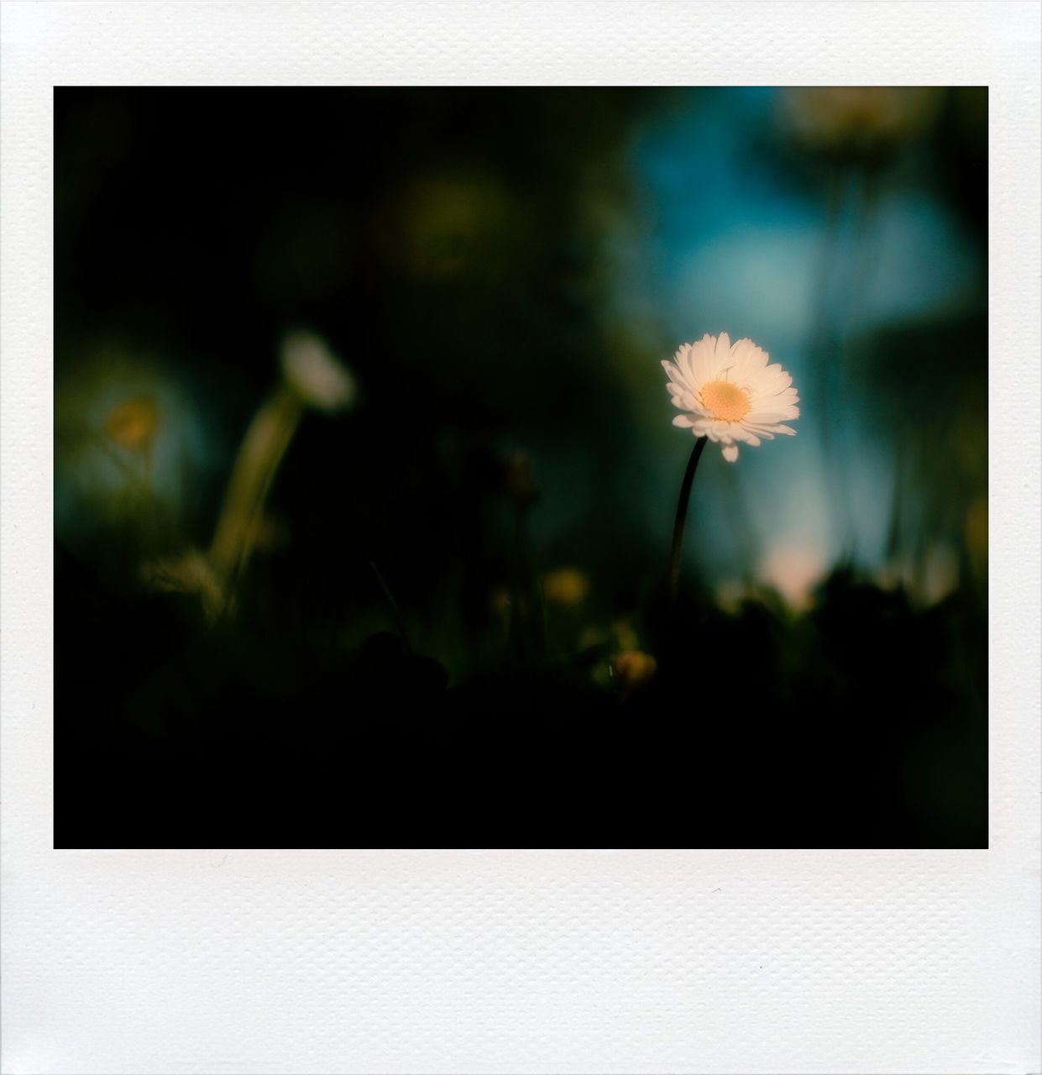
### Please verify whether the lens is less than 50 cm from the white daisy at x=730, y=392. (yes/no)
Yes

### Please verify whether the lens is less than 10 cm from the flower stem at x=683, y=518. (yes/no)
No

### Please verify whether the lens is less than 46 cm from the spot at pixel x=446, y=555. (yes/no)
Yes

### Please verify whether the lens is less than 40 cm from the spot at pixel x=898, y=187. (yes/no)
Yes

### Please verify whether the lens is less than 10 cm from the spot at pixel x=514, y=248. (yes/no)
No

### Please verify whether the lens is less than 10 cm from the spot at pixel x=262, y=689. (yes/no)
No

